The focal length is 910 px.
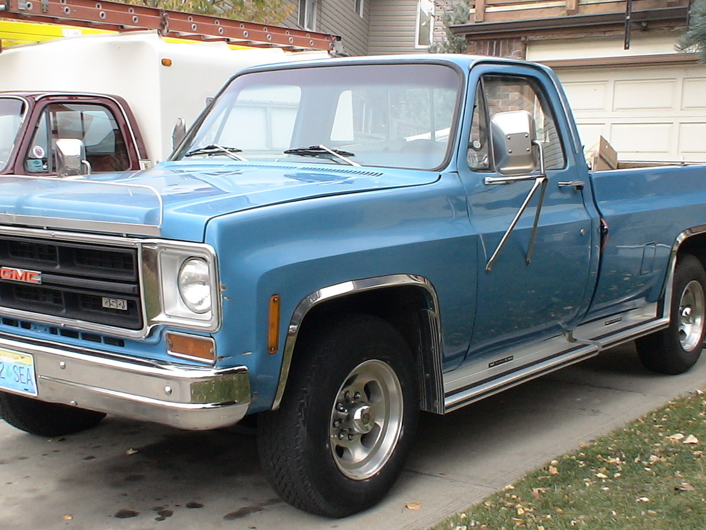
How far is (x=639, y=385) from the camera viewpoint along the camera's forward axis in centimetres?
656

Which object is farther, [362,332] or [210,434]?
[210,434]

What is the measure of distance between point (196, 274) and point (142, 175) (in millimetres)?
1458

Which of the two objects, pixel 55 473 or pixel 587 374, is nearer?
pixel 55 473

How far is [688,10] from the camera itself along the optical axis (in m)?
9.66

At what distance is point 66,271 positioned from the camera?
3712 millimetres

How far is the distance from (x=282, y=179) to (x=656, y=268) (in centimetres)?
308

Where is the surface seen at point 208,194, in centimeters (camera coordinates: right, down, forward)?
(-60, -29, 377)

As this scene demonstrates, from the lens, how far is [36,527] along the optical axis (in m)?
3.93

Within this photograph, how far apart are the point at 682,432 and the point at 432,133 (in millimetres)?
2231

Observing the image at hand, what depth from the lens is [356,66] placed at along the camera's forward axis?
504 cm

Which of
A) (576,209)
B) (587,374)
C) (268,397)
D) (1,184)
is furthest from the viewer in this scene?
(587,374)

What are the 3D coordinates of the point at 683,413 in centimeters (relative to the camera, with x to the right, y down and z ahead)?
(202, 91, 558)

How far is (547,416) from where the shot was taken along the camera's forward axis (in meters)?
5.75

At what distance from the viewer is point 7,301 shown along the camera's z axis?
400cm

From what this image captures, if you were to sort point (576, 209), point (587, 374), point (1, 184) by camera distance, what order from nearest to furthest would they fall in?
point (1, 184) < point (576, 209) < point (587, 374)

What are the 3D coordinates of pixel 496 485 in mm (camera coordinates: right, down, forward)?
(711, 1090, 4501)

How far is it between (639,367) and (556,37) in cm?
518

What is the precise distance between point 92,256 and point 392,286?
1290mm

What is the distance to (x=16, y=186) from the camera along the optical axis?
429 centimetres

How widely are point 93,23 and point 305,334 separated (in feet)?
15.6

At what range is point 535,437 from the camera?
5.30 meters

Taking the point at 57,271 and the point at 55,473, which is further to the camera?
the point at 55,473
